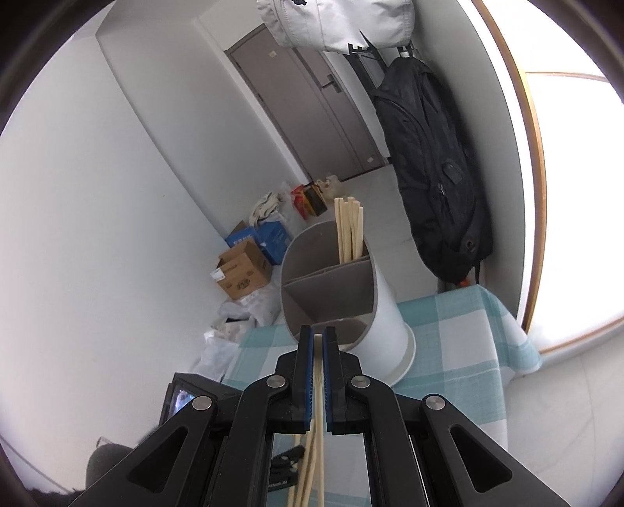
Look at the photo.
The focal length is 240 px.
Prompt: How far away does the point at (495, 144) sit from the point where this was shot?
Response: Maybe 21.3 centimetres.

Prompt: Is the distance from the camera to the holder at (384, 312) smaller than the distance from the camera to the point at (215, 217)?
Response: Yes.

Prompt: Depth estimate for the point at (509, 227), please.
Response: It's 27.0 centimetres away.

Prompt: Say which is more distant from the camera: the point at (371, 174) or the point at (374, 341).
Response: The point at (371, 174) is the more distant one.

Prompt: If you measured from the camera, would the point at (490, 397) or the point at (261, 270) be closer?
Response: The point at (490, 397) is closer.

Prompt: Straight-line distance, the holder at (384, 312) to the point at (509, 227)?
Response: It's about 25.3 centimetres.

Prompt: In three-dimensional space, how far apart are the point at (261, 270) and the point at (371, 174)?
Response: About 154.5 centimetres, straight-line.

Prompt: Distance of the point at (215, 217) relative to the point at (495, 144)?
Response: roughly 151.7 centimetres

